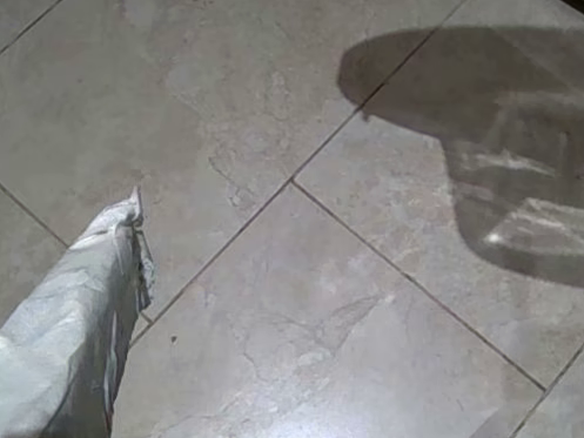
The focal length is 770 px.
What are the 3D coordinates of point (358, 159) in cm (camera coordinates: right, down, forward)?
(7.2, -6.4, 84.3)

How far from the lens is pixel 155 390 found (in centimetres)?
75.8

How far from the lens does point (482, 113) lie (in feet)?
2.82

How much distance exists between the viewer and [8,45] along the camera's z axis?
0.89m

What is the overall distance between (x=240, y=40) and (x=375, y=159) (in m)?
0.21

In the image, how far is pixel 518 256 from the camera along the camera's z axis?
803 millimetres

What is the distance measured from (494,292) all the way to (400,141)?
19.5cm

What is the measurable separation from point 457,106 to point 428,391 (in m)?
0.32

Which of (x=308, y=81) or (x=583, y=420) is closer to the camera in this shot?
(x=583, y=420)

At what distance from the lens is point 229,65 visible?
88.3cm

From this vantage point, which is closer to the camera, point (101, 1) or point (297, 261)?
point (297, 261)

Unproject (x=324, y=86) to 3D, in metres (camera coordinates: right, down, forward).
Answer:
(0.036, -0.147, 0.874)

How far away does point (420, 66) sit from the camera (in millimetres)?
881

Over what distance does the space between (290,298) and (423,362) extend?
5.91 inches

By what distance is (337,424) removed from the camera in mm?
745

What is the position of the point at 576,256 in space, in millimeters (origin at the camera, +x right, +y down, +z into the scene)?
(300, 40, 802)

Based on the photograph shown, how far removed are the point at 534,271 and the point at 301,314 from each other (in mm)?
248

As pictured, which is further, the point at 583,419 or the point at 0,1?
the point at 0,1

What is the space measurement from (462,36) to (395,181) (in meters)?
0.20

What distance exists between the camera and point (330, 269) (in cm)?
80.0

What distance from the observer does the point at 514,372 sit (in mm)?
760
